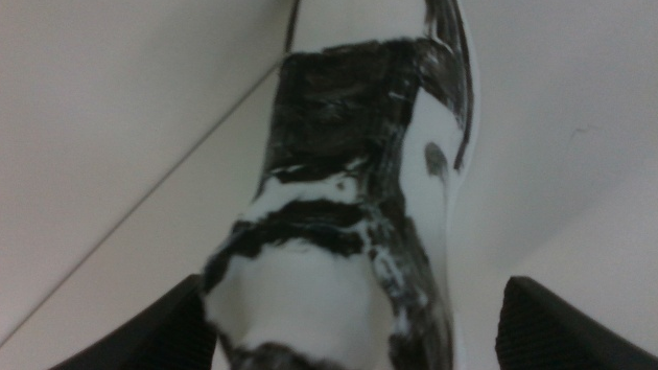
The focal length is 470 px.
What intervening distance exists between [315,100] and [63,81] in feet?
0.24

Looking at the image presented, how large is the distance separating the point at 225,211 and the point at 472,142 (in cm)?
9.8

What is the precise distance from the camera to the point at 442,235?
129 millimetres

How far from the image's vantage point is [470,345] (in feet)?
0.48

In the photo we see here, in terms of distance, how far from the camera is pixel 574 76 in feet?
0.47

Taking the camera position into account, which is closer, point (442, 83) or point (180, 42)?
point (442, 83)

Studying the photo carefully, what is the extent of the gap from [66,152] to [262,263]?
0.10 metres

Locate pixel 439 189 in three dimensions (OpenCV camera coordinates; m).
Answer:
(0.027, 0.001, 0.116)

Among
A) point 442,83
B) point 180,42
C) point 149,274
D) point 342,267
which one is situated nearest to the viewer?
point 342,267

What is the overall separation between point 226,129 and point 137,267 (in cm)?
7.0

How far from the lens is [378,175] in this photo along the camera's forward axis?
0.10m

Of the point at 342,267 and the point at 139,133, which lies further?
the point at 139,133

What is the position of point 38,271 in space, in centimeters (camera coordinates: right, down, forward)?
(-11.8, 3.5, 19.3)

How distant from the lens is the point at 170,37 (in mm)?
144

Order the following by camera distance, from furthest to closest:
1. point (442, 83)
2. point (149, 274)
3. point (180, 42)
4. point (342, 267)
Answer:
1. point (149, 274)
2. point (180, 42)
3. point (442, 83)
4. point (342, 267)

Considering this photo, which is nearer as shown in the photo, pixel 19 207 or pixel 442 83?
pixel 442 83

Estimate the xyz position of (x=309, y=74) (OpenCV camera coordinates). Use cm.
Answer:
(-0.5, -2.8, 12.1)

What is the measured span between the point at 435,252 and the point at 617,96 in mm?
80

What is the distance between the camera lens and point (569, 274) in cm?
13.8

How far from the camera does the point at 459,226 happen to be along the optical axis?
152mm

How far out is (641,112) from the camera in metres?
0.14

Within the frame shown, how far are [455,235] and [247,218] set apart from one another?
0.08 meters

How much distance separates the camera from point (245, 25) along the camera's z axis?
0.16 metres
